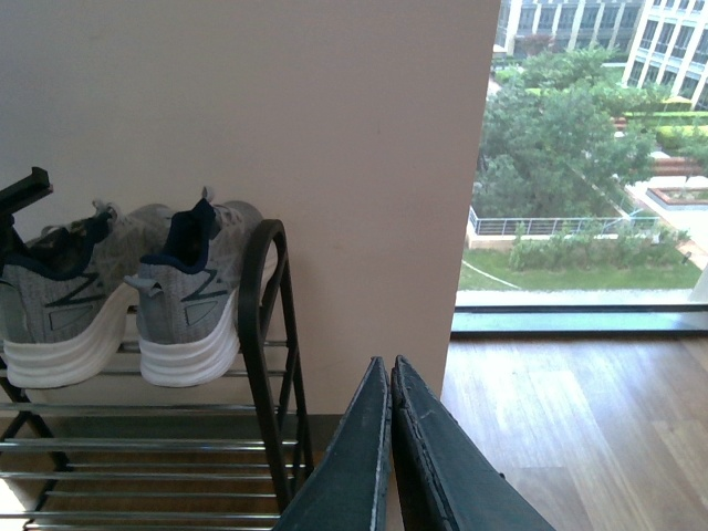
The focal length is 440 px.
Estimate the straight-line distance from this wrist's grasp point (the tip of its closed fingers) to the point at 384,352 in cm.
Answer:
60.7

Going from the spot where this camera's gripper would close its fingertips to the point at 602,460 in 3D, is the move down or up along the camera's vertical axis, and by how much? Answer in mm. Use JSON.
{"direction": "down", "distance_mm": 353}

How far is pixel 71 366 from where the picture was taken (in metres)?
0.344

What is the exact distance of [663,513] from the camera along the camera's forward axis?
788mm

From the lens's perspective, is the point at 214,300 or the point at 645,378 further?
the point at 645,378

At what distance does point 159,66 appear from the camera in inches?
18.75

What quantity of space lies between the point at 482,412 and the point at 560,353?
281 millimetres

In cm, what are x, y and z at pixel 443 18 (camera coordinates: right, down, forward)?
(9.1, -25.9, 44.8)

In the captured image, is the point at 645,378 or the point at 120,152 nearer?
the point at 120,152

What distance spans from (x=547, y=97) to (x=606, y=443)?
715 mm

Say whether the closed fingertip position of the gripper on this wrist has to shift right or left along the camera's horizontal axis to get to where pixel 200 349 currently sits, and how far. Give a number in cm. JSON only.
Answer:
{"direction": "left", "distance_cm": 12.6}

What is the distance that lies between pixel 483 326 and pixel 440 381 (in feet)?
1.390

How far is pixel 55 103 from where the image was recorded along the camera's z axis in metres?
0.497

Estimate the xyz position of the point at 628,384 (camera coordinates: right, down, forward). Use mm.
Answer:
(633, 262, 1007)

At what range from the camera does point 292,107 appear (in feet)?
1.629

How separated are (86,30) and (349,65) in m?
0.278

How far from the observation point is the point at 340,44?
462 millimetres

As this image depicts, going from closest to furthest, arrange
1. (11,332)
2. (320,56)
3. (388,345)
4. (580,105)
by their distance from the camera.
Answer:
(11,332) < (320,56) < (388,345) < (580,105)

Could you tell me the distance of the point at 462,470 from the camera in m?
0.065

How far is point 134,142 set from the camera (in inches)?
20.42

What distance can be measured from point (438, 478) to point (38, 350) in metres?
0.368

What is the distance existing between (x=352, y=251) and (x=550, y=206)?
65.1cm

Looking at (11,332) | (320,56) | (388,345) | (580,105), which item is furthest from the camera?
(580,105)

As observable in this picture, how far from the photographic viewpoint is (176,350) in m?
0.331

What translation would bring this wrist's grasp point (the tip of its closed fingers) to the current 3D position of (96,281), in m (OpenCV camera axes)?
(-0.210, -0.014, 0.243)

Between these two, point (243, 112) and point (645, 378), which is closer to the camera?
point (243, 112)

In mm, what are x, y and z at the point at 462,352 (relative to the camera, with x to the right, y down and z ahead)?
(267, 201, 1084)
